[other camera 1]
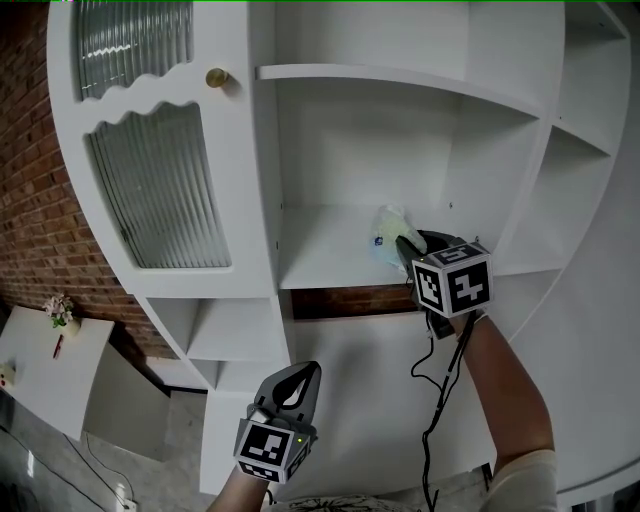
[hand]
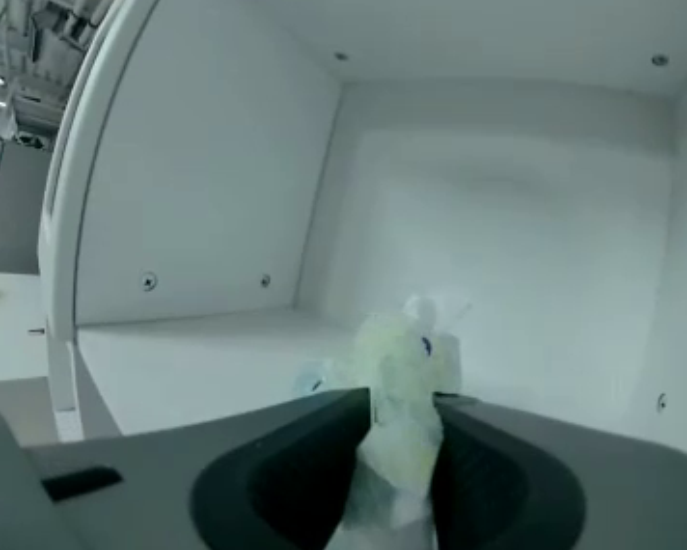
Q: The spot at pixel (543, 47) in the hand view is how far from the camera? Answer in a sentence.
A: The z-distance from the camera to the spot at pixel (543, 47) in the hand view is 16.9 cm.
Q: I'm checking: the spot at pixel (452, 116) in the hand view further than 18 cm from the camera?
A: Yes
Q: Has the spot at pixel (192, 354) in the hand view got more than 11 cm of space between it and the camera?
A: Yes
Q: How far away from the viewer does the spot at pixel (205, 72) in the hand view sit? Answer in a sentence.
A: The spot at pixel (205, 72) in the hand view sits 20.5 cm from the camera.
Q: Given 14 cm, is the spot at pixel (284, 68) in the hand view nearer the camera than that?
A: No
